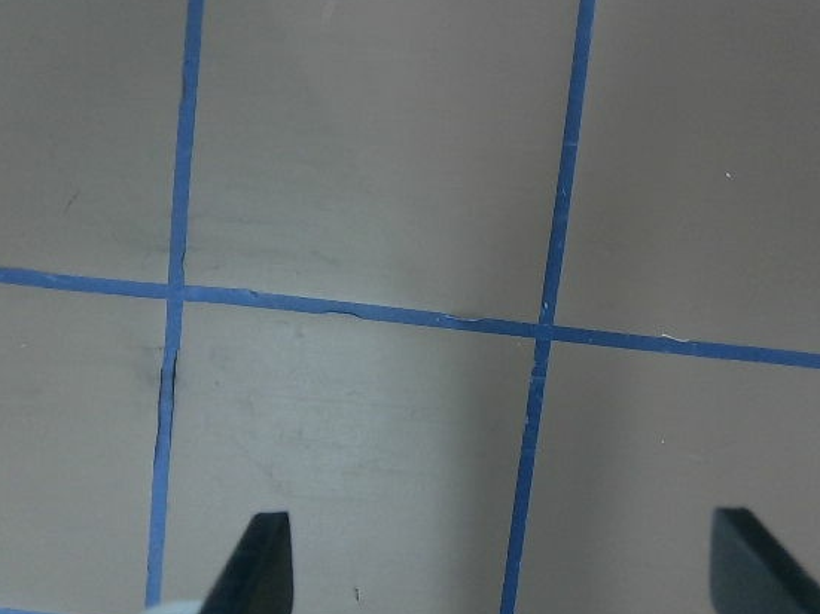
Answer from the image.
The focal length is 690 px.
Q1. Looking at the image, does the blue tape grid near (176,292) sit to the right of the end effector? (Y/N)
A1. N.

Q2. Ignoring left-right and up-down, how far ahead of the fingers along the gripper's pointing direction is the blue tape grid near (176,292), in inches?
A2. About 11.4 inches.

